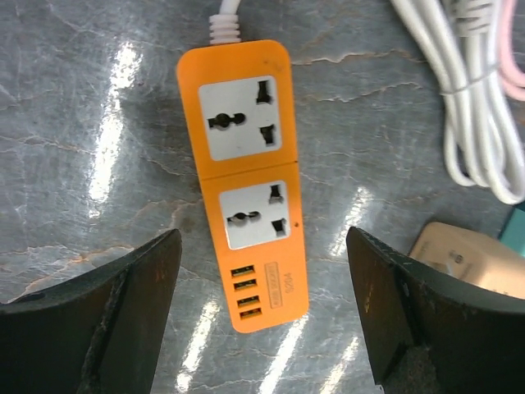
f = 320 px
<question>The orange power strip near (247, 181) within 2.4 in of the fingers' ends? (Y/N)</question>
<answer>Y</answer>
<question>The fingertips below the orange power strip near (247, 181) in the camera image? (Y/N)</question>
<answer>Y</answer>
